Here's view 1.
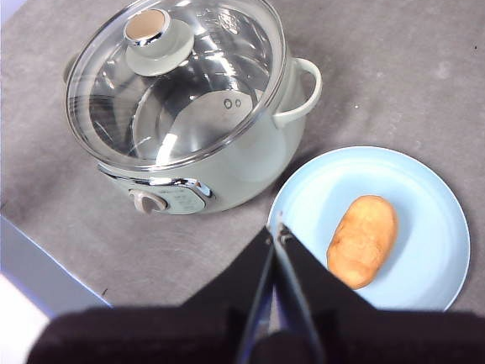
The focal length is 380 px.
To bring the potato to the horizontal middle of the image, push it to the left.
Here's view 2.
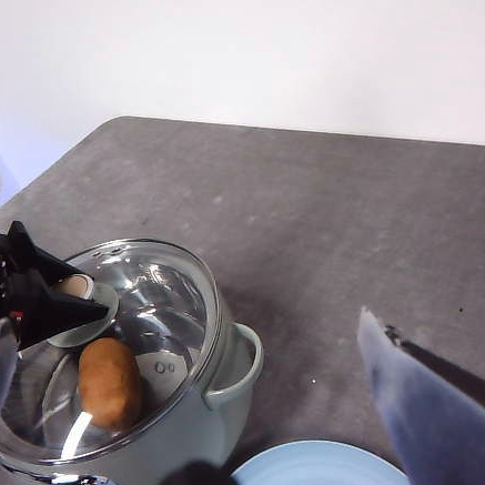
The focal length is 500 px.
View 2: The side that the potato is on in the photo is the left.
